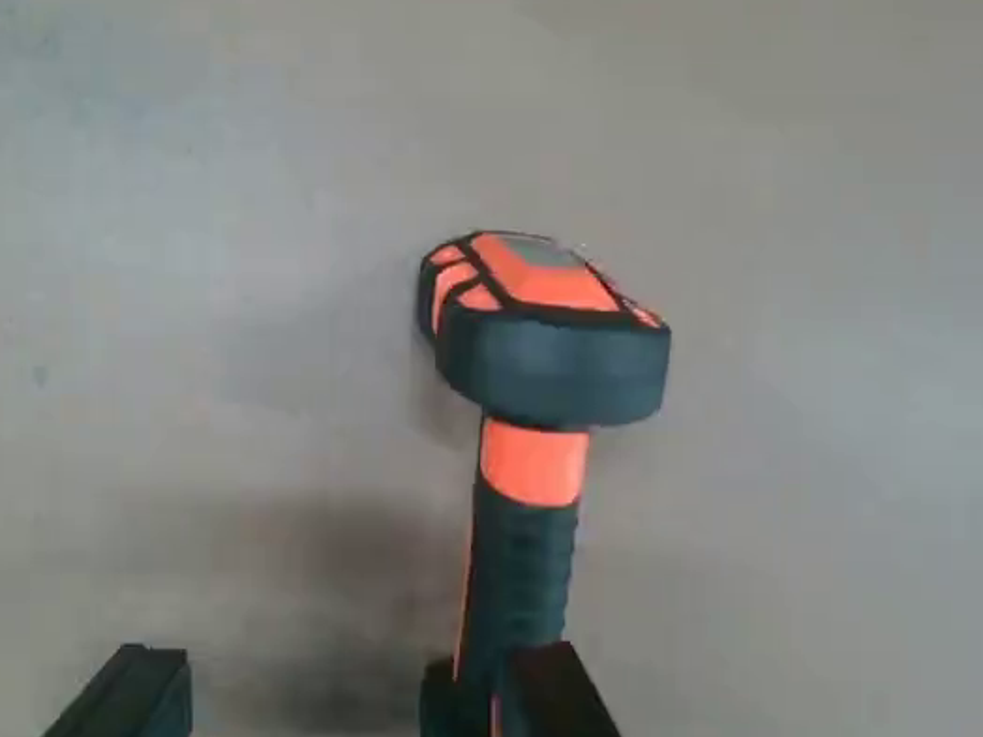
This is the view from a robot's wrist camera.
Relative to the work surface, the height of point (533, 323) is 0.090 metres.
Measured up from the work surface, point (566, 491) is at 0.075 metres.
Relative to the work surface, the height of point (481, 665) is 0.066 metres.
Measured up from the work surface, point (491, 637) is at 0.067 metres.
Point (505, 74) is 0.000 metres above the work surface.
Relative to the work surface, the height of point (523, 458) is 0.074 metres.
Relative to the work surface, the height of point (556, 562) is 0.072 metres.
